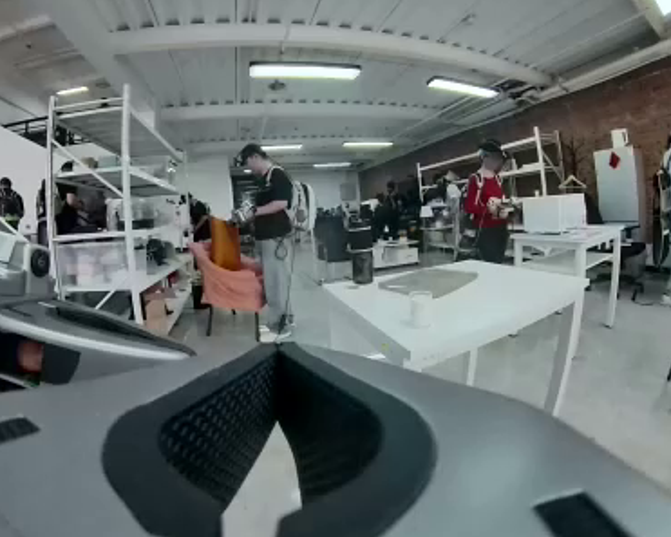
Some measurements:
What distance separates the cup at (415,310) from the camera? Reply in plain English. From the lens, the cup at (415,310) is about 70.4 cm away.
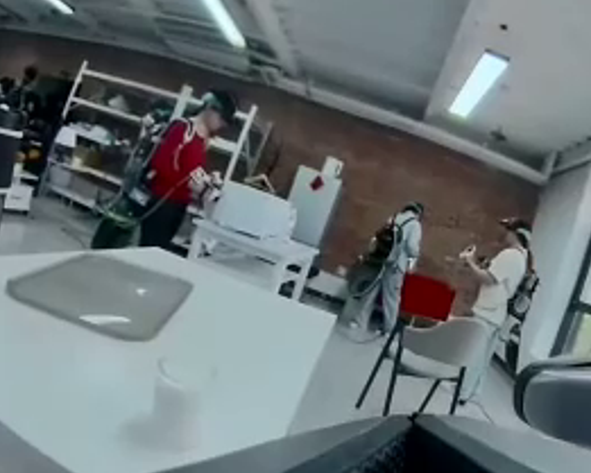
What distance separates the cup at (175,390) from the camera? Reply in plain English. From the lens, the cup at (175,390) is about 32.2 cm away.
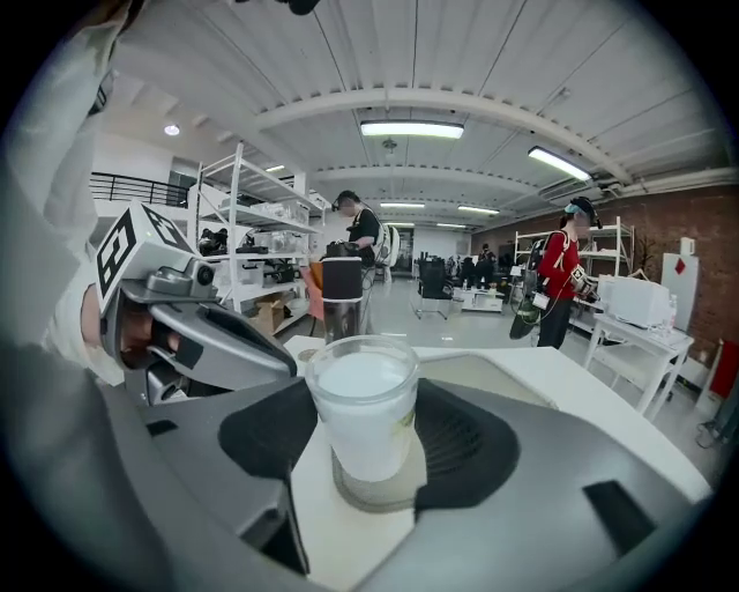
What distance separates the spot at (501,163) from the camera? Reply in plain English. From the lens, the spot at (501,163) is about 231.6 cm away.
